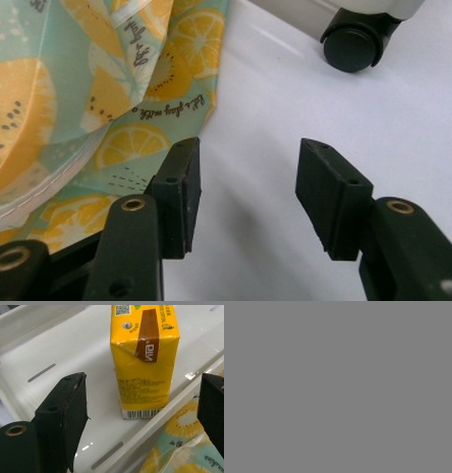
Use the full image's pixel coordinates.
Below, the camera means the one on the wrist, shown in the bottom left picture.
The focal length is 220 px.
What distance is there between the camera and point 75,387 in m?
0.089

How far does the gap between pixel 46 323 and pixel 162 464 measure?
0.716ft

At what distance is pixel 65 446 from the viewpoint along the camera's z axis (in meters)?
0.075

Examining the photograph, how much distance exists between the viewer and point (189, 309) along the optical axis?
281mm

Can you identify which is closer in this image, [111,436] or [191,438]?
[191,438]

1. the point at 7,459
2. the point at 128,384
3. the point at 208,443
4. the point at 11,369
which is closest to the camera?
the point at 7,459

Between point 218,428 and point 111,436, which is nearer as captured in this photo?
point 218,428

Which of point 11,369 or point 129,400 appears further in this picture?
point 11,369

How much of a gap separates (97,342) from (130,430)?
117 millimetres

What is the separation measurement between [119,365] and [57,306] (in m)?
0.182

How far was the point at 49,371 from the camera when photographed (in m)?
0.252

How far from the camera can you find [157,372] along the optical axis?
148 mm

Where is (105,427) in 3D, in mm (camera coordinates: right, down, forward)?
(-6, 37, 215)

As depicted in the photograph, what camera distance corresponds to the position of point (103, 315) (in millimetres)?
289

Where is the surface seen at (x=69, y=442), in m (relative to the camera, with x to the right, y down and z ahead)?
(-0.015, 0.018, 0.078)

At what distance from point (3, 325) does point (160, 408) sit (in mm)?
200

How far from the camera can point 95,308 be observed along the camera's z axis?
299 mm

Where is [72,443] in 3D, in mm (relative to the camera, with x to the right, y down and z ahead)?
(-14, 19, 82)

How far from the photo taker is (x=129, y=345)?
12.6 centimetres

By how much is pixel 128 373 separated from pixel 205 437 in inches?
3.54

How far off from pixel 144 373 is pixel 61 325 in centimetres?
17.7

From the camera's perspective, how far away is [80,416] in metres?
0.092

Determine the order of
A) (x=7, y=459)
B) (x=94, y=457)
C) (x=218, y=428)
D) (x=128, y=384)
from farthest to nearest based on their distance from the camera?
1. (x=94, y=457)
2. (x=128, y=384)
3. (x=218, y=428)
4. (x=7, y=459)
